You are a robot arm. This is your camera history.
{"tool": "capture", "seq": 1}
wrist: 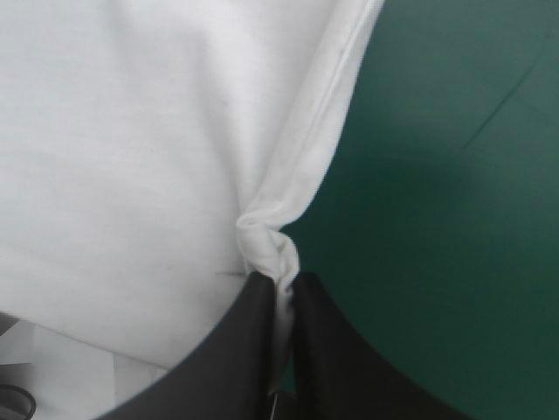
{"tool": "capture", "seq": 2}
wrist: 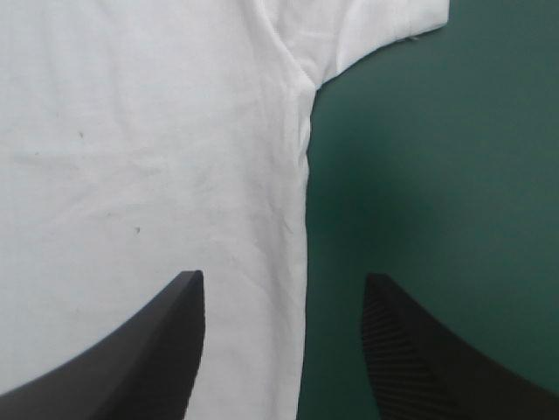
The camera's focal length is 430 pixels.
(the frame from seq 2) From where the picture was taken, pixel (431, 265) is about 0.195m away.
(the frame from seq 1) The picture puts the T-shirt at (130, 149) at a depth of 0.142m.
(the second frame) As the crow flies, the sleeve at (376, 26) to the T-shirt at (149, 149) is 0.116m.
